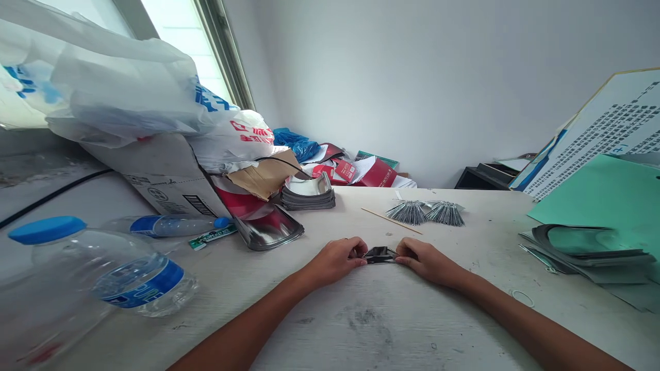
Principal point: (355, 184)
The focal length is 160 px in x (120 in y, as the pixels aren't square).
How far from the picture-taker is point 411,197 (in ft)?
1.893

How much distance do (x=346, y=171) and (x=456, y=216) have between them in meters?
0.661

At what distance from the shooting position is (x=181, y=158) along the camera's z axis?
12.02 inches

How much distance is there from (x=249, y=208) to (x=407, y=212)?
0.440m

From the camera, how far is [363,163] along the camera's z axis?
114.9 cm

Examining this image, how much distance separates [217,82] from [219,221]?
31.18 inches

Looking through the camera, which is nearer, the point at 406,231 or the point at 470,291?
the point at 470,291

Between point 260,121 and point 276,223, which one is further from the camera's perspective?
point 260,121

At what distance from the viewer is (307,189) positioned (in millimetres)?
446

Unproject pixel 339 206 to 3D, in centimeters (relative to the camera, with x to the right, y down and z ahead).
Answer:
(-5.1, 9.4, 52.1)

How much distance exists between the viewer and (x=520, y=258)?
0.356 metres

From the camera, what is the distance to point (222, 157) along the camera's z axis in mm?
353

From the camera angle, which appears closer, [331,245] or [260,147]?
[331,245]

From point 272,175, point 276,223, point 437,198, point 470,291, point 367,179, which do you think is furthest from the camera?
point 367,179

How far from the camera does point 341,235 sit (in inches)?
15.65

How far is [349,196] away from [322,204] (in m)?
0.116

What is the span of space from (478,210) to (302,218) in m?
0.536

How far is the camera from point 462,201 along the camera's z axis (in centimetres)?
55.9

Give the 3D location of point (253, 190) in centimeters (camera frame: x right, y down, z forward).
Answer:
(-23.7, 1.9, 38.0)

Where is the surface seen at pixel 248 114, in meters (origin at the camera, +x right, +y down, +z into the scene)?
(-0.301, -0.260, 0.459)

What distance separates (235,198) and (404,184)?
0.978 m

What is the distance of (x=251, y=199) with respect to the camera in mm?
461

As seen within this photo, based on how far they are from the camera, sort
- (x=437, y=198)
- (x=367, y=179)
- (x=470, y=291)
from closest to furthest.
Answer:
(x=470, y=291) < (x=437, y=198) < (x=367, y=179)
